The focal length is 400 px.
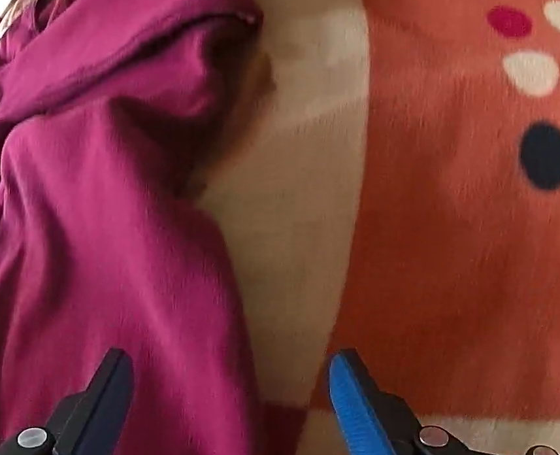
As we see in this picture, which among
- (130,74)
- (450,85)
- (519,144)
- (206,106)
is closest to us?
(519,144)

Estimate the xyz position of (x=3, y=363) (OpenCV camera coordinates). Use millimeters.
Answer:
(-155, 76, 180)

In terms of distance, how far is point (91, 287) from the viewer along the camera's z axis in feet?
0.57

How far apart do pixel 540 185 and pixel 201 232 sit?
5.86 inches

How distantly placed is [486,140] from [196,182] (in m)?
0.14

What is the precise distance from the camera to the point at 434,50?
19.7 cm

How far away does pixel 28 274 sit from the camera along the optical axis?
194 millimetres

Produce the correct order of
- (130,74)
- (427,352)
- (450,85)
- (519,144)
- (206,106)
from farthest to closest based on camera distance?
(130,74)
(206,106)
(450,85)
(519,144)
(427,352)

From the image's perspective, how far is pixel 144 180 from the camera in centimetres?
16.7

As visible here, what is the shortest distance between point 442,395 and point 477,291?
0.04 m

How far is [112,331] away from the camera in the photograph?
16.0 cm

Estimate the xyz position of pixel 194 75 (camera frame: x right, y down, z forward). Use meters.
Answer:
(-0.047, -0.087, 0.216)

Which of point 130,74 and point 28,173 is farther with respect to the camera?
point 130,74

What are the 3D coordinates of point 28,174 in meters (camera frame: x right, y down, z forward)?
(-0.149, -0.034, 0.207)

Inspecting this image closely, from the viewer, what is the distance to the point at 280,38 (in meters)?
0.23

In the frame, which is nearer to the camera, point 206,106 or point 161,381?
point 161,381

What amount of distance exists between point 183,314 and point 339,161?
0.308ft

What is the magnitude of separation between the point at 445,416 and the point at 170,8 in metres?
0.25

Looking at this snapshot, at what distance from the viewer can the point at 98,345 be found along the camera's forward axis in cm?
16.1

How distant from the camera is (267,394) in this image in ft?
0.46

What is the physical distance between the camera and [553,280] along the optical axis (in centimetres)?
13.5
